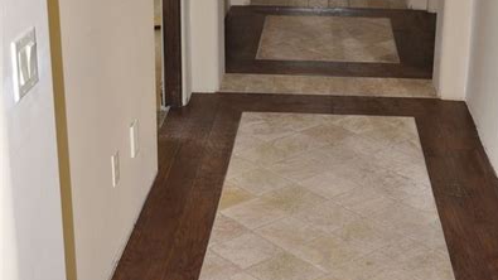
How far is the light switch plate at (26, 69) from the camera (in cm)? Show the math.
Opposite edges: (33, 28), (17, 102)
True size ≈ 15.3 cm
Apparent size = √((33 - 17)² + (102 - 28)²) = 76 px
Focal length ≈ 880 px
Distance from the camera = focal length × true size / apparent size = 880 × 15.3 / 76 = 177.2 cm
